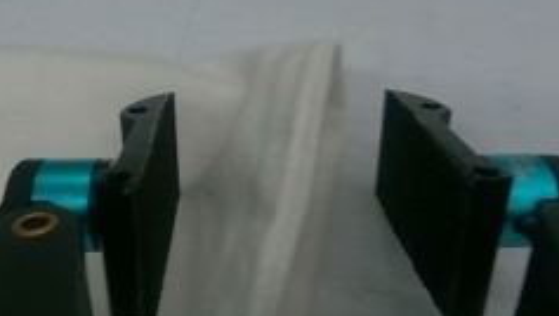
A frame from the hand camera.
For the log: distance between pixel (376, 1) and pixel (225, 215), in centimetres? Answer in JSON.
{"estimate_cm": 6.8}

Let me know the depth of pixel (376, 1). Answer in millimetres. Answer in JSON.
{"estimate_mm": 132}

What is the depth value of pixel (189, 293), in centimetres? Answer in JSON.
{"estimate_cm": 10.7}

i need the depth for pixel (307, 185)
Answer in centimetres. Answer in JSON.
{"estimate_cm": 11.3}

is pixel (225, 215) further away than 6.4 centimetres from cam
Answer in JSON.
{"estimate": true}

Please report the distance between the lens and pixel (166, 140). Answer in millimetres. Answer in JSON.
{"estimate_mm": 93}

